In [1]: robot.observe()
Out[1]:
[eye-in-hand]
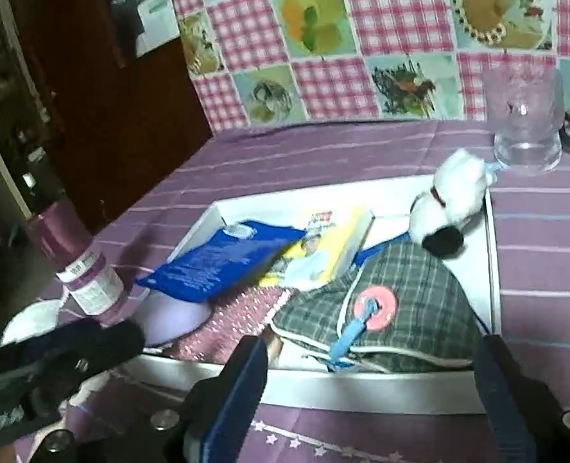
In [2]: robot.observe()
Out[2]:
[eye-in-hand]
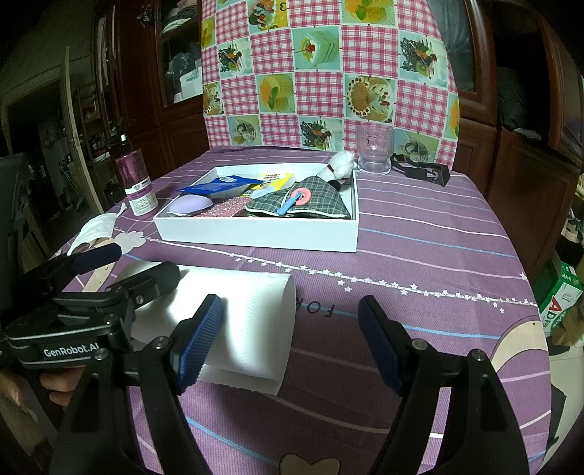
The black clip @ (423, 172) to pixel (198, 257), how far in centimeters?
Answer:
43.2
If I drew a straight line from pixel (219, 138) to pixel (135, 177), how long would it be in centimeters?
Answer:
43.4
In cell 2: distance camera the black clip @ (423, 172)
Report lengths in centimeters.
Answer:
38.0
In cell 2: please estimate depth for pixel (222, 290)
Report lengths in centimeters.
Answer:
13.0
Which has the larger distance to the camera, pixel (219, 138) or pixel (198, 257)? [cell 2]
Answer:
pixel (219, 138)
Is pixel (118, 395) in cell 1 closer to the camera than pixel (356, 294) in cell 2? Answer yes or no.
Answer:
No.
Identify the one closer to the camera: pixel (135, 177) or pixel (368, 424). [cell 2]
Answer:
pixel (368, 424)
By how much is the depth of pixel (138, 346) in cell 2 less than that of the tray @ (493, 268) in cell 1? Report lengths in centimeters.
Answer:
6.0
